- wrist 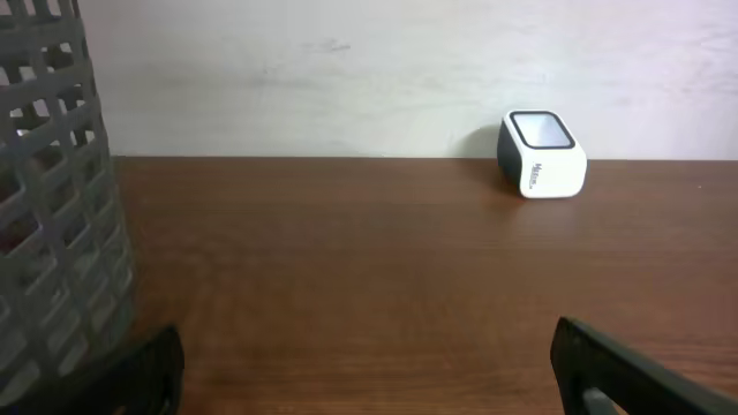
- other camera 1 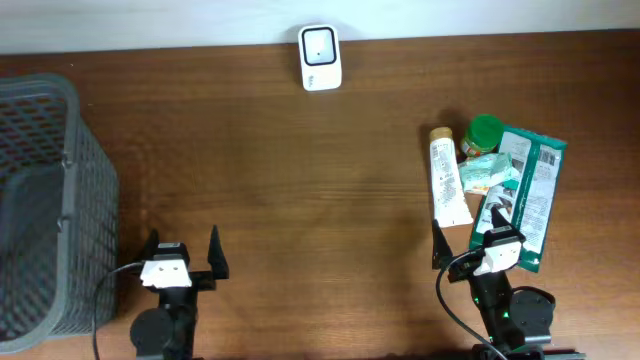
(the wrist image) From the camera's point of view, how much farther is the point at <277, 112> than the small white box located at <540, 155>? Approximately 10.2 cm.
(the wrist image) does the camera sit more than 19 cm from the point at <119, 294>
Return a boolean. true
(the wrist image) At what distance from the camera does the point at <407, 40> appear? Around 53.9 cm.
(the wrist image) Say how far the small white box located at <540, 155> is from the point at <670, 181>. It's about 25.3 cm.
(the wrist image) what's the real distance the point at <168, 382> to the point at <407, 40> approx 54.1 cm
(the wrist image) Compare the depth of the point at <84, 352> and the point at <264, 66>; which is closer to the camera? The point at <84, 352>, by the look of it.
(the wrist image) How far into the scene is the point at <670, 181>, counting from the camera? Roughly 56.8 cm from the viewpoint.
